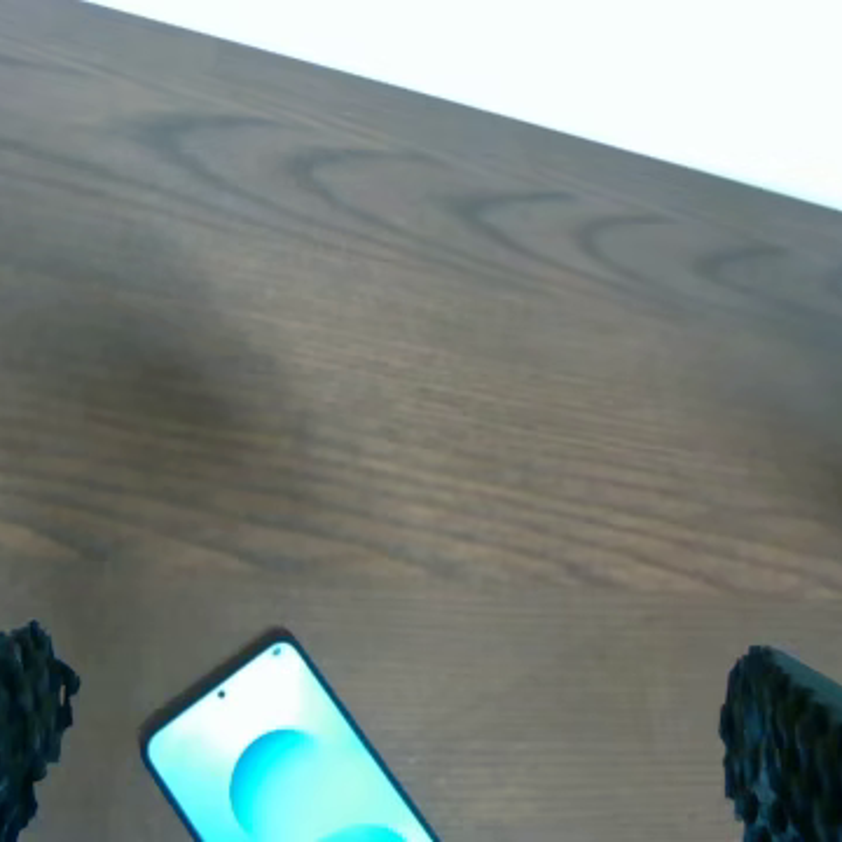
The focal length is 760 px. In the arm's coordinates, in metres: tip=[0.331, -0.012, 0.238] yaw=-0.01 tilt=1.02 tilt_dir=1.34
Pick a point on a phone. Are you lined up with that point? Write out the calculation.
Phone: at (272, 773)
Spot straight below the gripper: (174, 797)
Offset right in the image ≈ 0.037 m
Offset up in the image ≈ 0.010 m
Image right, in the arm's axes = (cos(yaw), sin(yaw)) = (cos(-0.01), sin(-0.01)) = (1.000, -0.010)
Image up, in the arm's axes = (-sin(yaw), cos(yaw)) = (0.010, 1.000)
Move = offset right · image right + offset up · image up = 0.037 · (1.000, -0.010) + 0.010 · (0.010, 1.000) = (0.037, 0.010) m
Goal = tip + move = (0.331, -0.012) + (0.037, 0.010) = (0.368, -0.002) m
Distance to move = √(0.037² + 0.010²) = 0.038 m
Lined up (within 0.02 m)? 0.038 ≥ 0.02, so no
